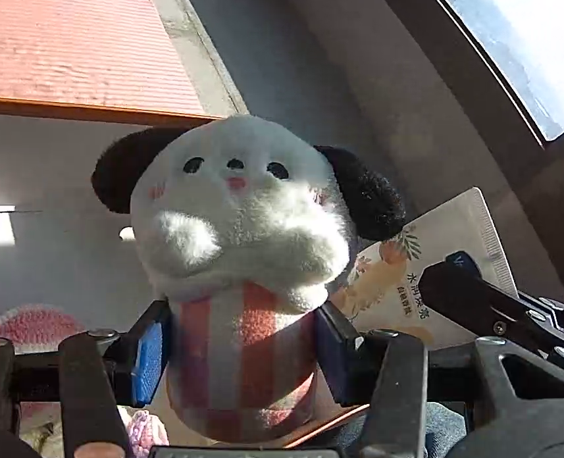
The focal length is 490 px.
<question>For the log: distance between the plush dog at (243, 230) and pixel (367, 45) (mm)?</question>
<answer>Around 734 millimeters, point to point.</answer>
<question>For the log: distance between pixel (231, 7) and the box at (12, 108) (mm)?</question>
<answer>Around 546 millimeters, point to point.</answer>
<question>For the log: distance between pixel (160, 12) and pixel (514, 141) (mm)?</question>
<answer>Around 507 millimeters, point to point.</answer>
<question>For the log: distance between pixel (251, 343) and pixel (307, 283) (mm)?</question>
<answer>Around 20 millimeters, point to point.</answer>
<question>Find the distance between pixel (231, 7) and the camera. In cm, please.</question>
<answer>I'd say 68.7 centimeters.</answer>
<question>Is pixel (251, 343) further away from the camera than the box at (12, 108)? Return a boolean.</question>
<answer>false</answer>
